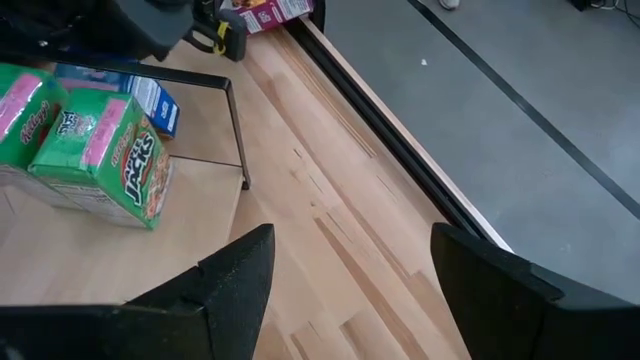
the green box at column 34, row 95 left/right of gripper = left
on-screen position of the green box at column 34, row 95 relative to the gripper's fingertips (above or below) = above
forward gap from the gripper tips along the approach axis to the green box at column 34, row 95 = 5.6 inches
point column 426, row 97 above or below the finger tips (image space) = above
